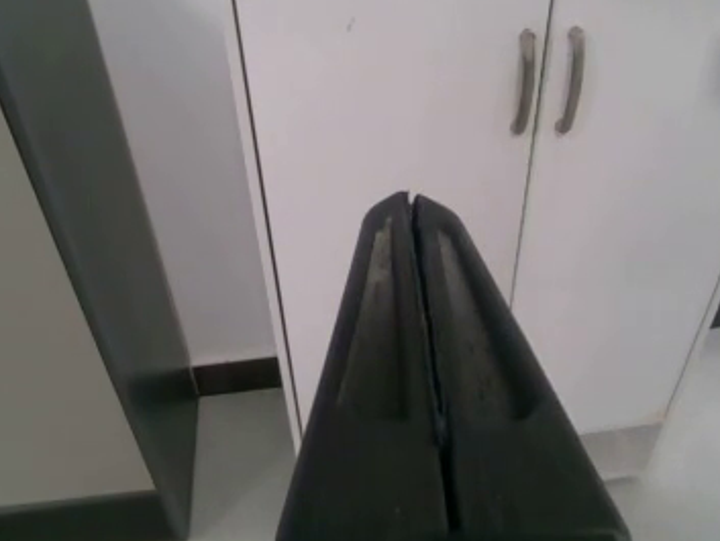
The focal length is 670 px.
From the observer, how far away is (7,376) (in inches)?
24.34

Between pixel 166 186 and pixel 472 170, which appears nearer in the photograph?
pixel 472 170

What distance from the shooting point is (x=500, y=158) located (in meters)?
0.54

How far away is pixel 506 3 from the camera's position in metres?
0.46

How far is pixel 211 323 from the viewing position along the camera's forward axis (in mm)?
933

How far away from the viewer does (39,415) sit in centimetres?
65.5

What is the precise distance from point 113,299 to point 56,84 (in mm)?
210

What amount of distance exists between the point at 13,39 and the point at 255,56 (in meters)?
0.18

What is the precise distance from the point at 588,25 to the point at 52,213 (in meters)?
0.43

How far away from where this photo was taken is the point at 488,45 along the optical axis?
0.47 m

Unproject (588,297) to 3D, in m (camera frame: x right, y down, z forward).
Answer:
(0.224, 0.025, 0.655)

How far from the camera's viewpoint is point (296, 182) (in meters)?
0.53

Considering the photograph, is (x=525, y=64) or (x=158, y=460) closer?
(x=525, y=64)

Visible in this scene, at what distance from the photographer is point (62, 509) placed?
0.82 meters

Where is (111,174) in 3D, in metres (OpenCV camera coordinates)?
(-0.255, -0.099, 0.678)

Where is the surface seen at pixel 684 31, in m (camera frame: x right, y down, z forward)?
(0.242, -0.179, 0.490)

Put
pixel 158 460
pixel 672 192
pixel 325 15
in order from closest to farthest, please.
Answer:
pixel 325 15 < pixel 672 192 < pixel 158 460

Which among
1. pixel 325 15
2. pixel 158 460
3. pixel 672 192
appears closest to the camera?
pixel 325 15

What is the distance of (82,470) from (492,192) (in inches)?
20.43

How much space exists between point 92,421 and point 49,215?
0.24m

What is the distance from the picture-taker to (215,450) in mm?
940

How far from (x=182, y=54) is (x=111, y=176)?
151 millimetres

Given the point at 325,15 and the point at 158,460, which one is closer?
the point at 325,15
